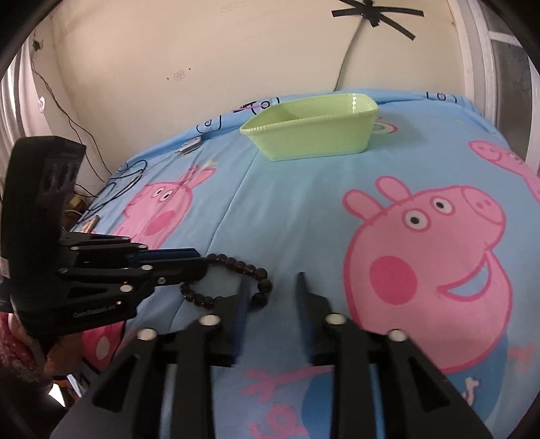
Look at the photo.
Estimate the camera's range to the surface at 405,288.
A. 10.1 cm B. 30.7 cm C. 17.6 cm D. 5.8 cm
A.
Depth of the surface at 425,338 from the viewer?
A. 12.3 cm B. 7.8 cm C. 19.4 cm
B.
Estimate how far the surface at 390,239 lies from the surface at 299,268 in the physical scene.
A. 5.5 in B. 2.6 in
B.
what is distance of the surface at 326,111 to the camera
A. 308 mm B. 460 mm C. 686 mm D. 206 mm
A.
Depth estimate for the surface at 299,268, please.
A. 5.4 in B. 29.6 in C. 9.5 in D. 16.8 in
A.
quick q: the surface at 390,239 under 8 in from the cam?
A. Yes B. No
A.
